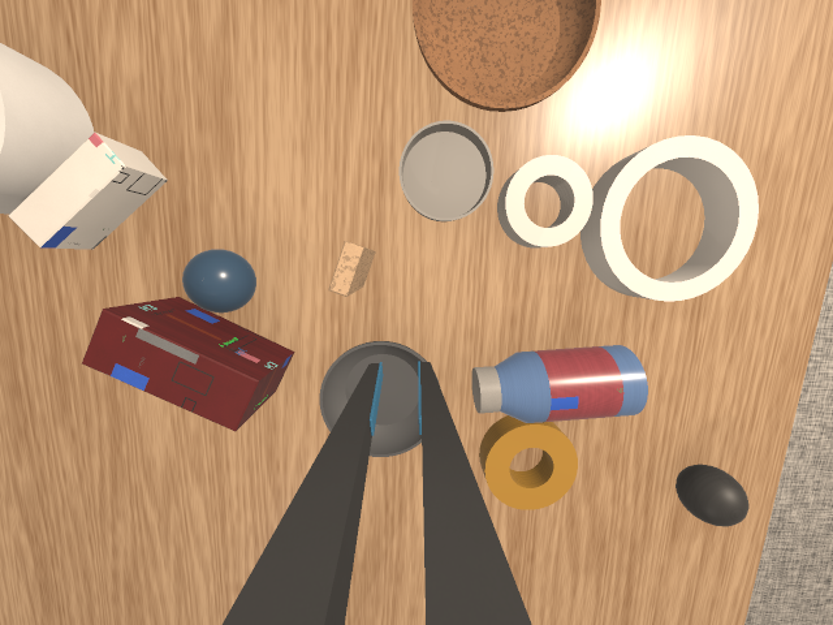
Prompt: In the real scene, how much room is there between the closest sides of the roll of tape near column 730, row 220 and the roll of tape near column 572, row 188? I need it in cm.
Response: 0.4

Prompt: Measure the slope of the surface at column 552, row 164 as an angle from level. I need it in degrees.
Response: 0

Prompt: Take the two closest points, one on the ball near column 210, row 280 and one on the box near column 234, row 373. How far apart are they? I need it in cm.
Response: 0.9

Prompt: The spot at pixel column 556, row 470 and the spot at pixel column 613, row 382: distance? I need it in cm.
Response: 8.3

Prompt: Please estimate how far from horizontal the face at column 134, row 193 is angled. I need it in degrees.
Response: 90

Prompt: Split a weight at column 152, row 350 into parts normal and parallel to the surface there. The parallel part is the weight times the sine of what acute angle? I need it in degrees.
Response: 0

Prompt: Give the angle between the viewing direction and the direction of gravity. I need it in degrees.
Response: 9

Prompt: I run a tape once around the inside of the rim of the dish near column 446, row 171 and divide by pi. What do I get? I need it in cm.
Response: 5.7

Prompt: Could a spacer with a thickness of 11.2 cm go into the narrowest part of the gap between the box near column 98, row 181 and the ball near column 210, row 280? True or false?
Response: false

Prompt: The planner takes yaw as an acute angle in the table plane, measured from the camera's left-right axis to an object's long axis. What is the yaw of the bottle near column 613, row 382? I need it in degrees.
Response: 4

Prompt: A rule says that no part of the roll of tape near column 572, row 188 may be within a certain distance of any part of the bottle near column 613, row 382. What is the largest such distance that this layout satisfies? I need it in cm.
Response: 6.8

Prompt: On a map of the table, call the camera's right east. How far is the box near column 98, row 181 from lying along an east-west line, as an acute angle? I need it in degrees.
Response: 39

